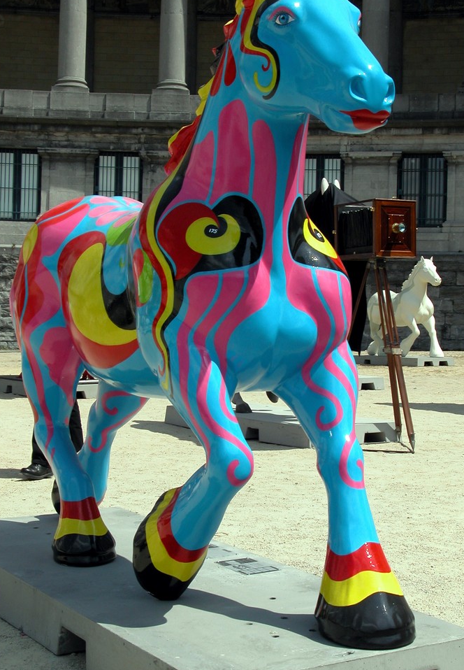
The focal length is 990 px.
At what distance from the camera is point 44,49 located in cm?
4104

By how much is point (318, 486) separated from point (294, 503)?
0.79m

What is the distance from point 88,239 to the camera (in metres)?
4.69

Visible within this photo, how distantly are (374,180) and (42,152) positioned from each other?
10.7m

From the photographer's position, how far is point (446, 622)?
3.91 metres

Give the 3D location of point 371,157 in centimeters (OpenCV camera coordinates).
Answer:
(443, -565, 3146)

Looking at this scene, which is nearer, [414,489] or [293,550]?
[293,550]

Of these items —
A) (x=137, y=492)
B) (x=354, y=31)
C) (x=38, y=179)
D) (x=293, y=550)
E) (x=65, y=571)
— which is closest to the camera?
(x=354, y=31)

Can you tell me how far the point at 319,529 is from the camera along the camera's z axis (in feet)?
21.1

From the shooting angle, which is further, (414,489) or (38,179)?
(38,179)

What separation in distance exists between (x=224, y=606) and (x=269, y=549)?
6.01 ft

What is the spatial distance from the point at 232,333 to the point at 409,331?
27.0m

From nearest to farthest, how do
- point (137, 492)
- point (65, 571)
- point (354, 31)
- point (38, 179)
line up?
point (354, 31)
point (65, 571)
point (137, 492)
point (38, 179)

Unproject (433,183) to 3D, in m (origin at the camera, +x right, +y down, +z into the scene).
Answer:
(6.52, -4.89, 32.00)

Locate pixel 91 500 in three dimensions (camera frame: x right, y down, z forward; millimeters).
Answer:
(-677, 798, 4806)

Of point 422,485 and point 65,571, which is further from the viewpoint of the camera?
point 422,485

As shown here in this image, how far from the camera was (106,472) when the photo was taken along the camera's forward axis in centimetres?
529

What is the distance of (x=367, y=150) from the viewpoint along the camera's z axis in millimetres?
31489

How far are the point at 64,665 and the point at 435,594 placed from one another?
6.41 feet

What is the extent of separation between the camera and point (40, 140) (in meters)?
32.1

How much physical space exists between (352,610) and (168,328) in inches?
48.0

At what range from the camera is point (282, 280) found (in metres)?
3.67

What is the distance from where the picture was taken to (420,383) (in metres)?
18.5
